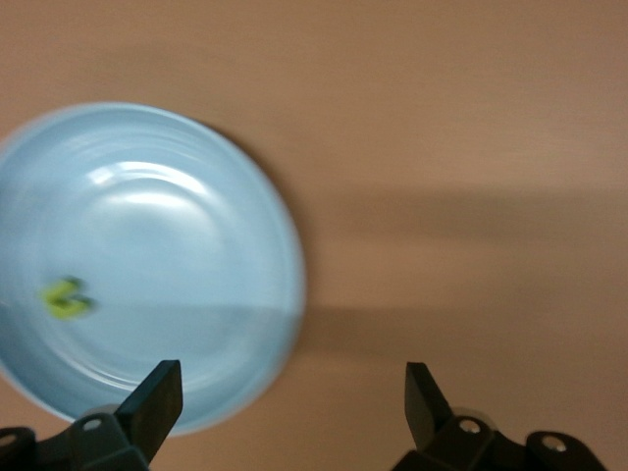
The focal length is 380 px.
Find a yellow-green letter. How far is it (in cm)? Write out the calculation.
Location: (66, 297)
Edges: (57, 282), (76, 316)
Apparent size = √((76 − 57)² + (316 − 282)²) = 39 px
True size ≈ 2.5 cm
Distance = focal length × true size ÷ apparent size = 380 × 2.5 ÷ 39 = 24.4 cm
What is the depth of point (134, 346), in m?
0.25
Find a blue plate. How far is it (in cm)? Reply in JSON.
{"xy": [177, 254], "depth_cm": 23.7}
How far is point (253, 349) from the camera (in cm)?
23.5
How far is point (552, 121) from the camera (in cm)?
22.7
